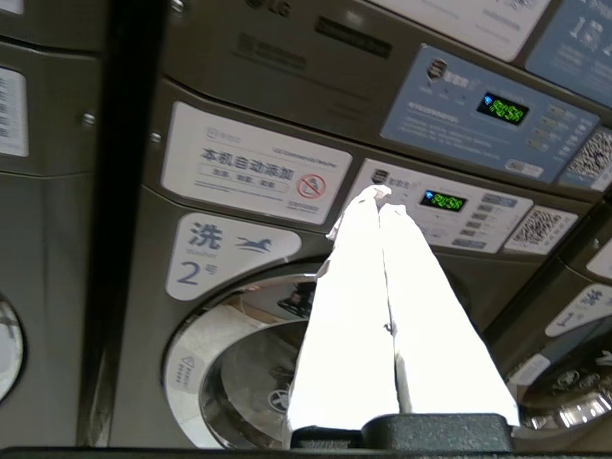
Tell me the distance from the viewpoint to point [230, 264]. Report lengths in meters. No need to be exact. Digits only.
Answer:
0.55
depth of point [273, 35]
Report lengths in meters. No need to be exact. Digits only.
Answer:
0.37
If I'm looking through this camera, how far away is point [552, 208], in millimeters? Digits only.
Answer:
576
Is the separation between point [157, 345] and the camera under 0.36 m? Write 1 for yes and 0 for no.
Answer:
0
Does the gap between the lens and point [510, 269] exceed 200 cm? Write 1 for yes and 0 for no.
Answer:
0
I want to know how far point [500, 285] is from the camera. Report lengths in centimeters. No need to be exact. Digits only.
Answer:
69
